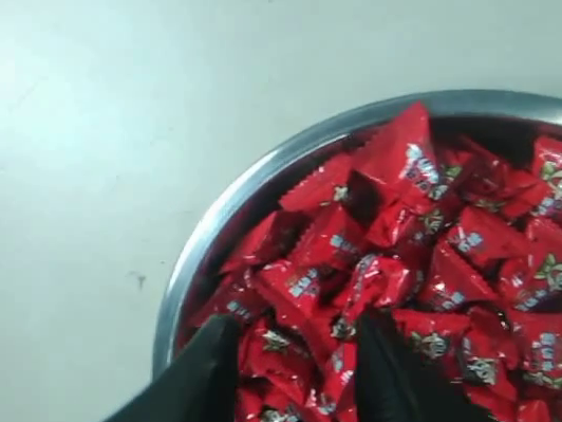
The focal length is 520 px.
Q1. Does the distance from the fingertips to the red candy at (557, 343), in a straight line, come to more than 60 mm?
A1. Yep.

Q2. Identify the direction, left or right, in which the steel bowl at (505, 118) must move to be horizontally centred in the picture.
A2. Left.

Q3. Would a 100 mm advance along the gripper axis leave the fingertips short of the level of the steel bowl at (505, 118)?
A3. Nope.

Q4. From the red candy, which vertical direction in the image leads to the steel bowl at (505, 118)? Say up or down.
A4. Up.

